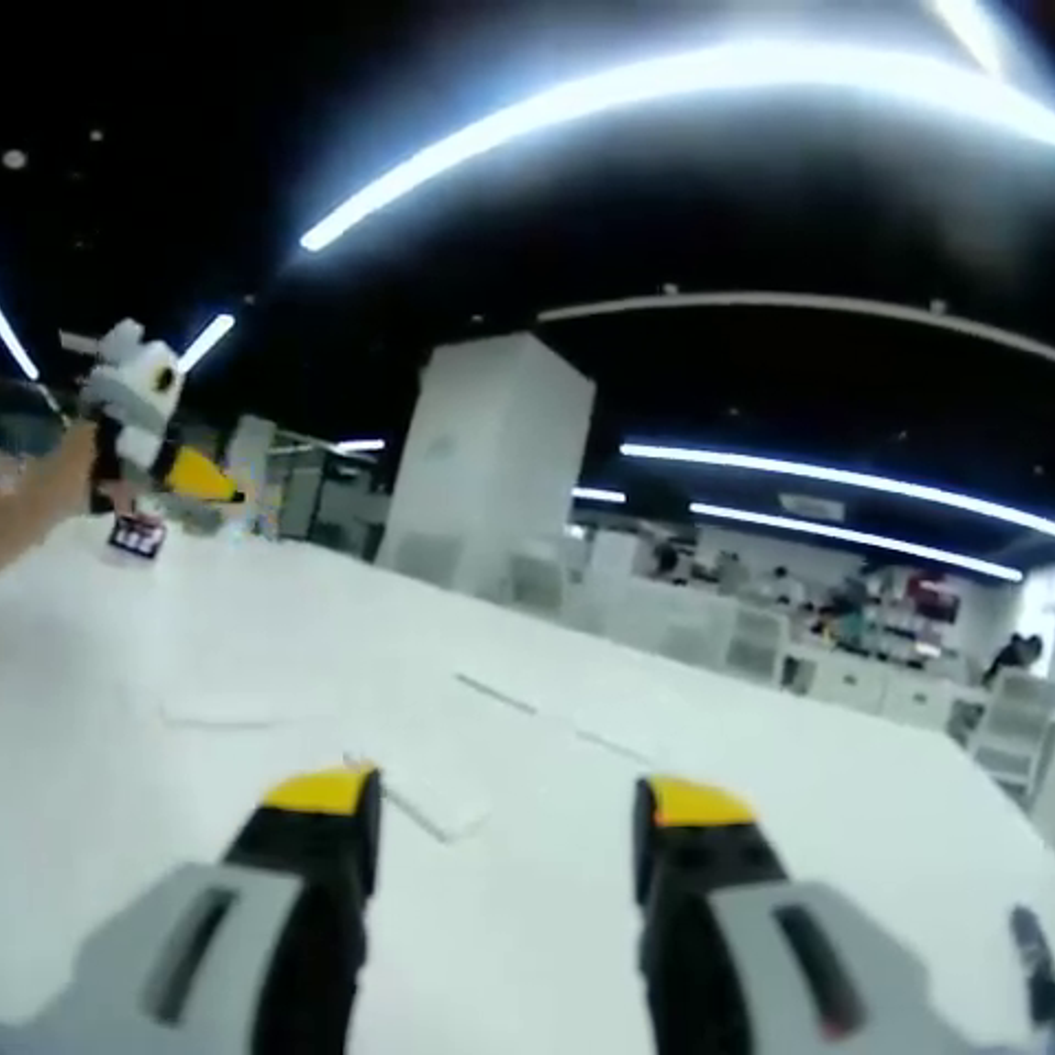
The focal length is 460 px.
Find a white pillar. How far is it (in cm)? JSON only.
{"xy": [491, 460], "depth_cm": 312.1}
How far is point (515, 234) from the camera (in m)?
2.266
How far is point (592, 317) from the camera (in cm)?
302.5
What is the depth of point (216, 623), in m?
0.444
